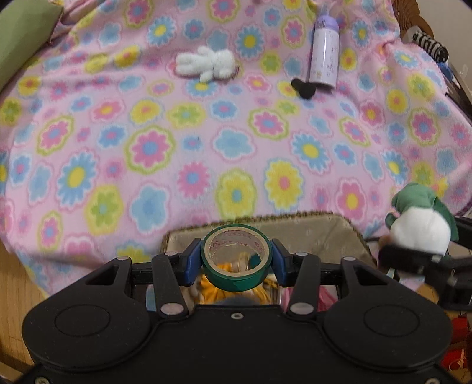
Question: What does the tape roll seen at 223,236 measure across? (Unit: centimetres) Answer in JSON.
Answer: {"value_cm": 4.4}

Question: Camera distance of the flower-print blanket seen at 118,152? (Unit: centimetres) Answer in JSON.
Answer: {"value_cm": 25.3}

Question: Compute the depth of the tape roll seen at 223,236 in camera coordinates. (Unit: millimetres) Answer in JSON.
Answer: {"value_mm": 150}

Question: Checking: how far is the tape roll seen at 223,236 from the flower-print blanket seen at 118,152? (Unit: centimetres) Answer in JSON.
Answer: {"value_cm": 19.7}

